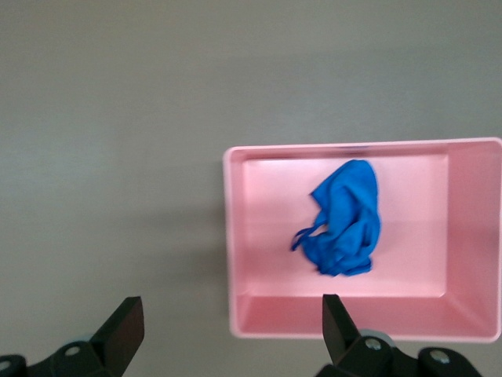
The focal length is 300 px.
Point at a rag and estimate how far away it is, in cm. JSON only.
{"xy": [345, 228], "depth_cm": 41.9}
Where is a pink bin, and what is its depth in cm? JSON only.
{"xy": [230, 236], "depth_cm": 38.0}
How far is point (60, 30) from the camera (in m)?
0.47
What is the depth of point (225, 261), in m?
0.48
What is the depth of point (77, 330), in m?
0.52
